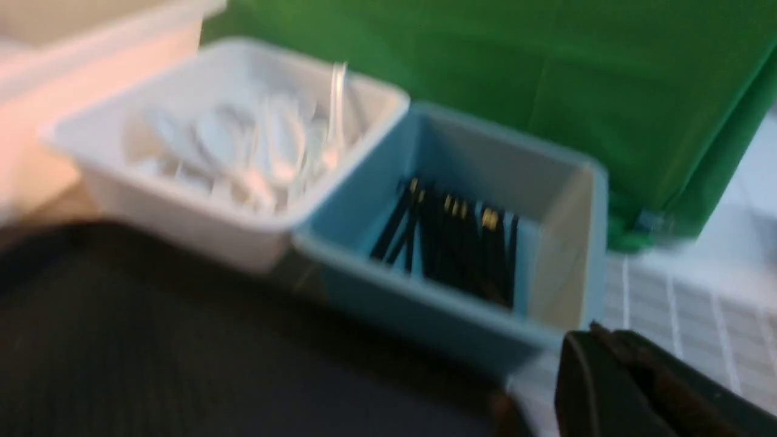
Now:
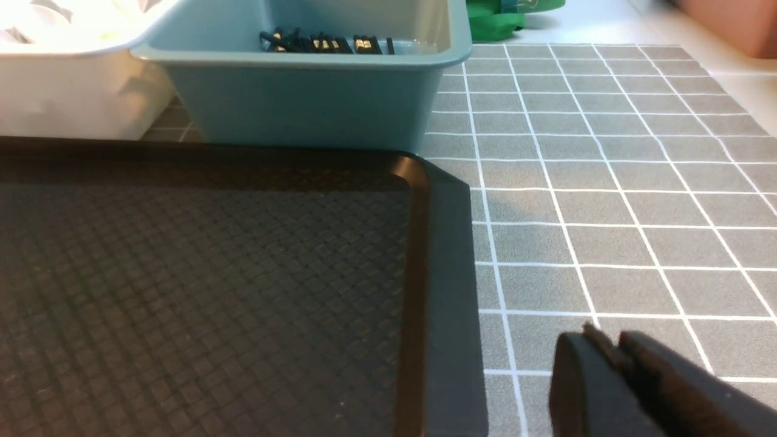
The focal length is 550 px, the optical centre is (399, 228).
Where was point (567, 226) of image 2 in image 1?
out of view
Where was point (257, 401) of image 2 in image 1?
out of view
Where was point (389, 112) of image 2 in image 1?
[497, 359]
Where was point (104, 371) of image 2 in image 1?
out of view
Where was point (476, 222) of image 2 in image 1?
out of view
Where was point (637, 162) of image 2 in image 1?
out of view
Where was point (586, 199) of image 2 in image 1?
out of view
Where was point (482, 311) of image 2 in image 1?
out of view
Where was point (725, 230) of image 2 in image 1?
out of view
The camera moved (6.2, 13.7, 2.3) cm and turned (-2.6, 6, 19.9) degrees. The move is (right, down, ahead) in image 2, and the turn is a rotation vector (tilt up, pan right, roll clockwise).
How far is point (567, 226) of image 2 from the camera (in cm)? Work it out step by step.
In image 1: out of view, so can't triangulate
Depth ~ 36.6 cm
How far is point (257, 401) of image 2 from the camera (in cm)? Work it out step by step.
In image 1: out of view, so can't triangulate
Depth ~ 25.9 cm
